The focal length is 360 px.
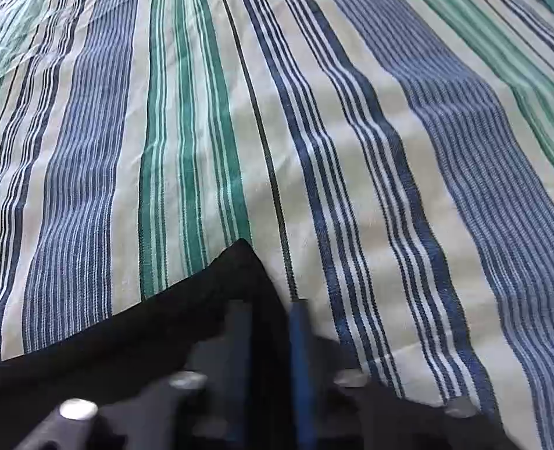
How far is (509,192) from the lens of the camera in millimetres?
135

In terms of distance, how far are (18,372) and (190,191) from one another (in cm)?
12.0

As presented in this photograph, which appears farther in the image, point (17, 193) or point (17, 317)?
point (17, 193)

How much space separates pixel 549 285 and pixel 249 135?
0.15 m

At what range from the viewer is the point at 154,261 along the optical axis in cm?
14.3

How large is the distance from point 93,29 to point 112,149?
0.548 ft

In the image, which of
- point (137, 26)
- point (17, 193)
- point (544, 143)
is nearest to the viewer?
point (544, 143)

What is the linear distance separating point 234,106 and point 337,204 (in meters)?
0.08

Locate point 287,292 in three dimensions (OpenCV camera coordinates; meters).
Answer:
(0.004, 0.025, 0.129)

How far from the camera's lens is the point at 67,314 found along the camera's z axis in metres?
0.14

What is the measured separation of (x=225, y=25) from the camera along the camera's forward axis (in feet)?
0.72

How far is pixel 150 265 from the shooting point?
14.2cm

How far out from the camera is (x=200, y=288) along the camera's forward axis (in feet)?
0.44

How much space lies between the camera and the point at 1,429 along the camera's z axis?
0.11 meters

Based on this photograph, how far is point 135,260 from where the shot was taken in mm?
144

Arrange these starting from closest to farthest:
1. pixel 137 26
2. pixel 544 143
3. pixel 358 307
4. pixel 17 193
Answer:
pixel 358 307, pixel 544 143, pixel 17 193, pixel 137 26

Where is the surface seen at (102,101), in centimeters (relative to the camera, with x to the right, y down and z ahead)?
(-11.1, -7.8, 19.9)

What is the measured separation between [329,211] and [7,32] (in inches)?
17.55

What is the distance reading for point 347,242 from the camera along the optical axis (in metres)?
0.14

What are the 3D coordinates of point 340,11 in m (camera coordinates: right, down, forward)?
(0.045, -0.145, 0.211)

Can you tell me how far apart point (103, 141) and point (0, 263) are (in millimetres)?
92

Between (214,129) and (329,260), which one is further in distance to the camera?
(214,129)

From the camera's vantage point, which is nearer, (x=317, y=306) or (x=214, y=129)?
(x=317, y=306)
